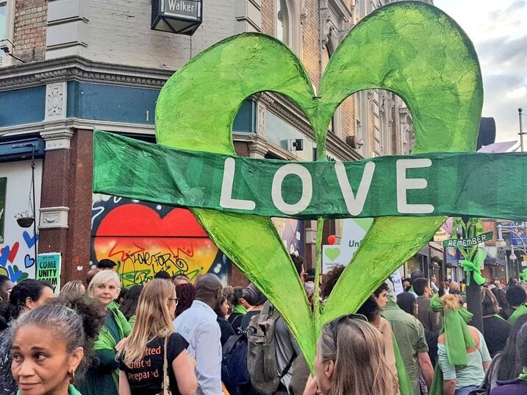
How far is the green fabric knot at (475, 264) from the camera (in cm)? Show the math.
Endpoints: (478, 248), (478, 285)
True size ≈ 40.8 cm
Size in the image = 285 - 248 = 37 px
Focal length ≈ 610 px
Distance from the camera = focal length * true size / size in the image = 610 * 40.8 / 37 = 672.6 cm
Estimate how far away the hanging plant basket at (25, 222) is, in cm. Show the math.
Endpoints: (16, 220), (34, 220)
True size ≈ 31.7 cm
Size in the image = 34 - 16 = 18 px
Distance from the camera = focal length * true size / size in the image = 610 * 31.7 / 18 = 1074.3 cm
